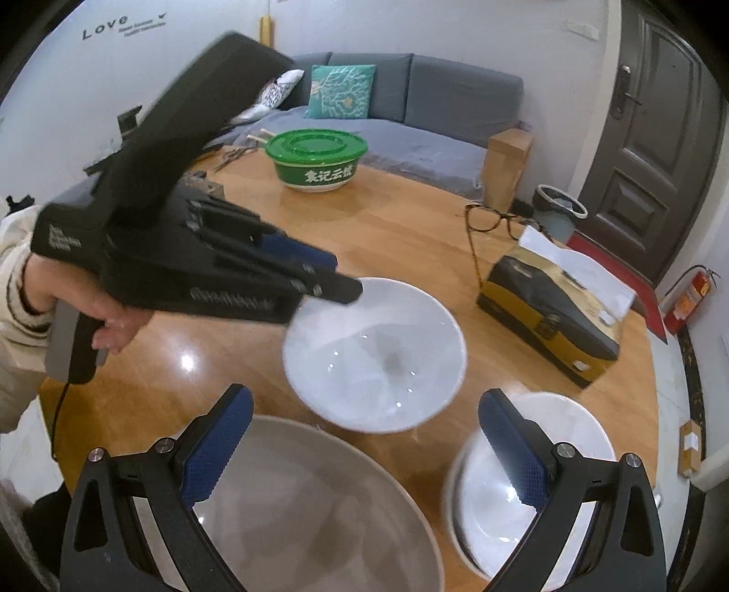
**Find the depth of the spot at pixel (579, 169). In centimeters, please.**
about 102.7 cm

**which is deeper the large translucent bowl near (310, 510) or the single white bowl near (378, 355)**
the single white bowl

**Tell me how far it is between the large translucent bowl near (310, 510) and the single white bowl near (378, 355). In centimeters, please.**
about 12.5 cm

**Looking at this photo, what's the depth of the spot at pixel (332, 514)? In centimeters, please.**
about 14.9 cm

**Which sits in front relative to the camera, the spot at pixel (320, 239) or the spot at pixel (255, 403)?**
the spot at pixel (255, 403)

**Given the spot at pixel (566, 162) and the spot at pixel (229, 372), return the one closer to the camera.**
the spot at pixel (229, 372)

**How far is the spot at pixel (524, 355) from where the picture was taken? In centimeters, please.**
about 24.6 cm

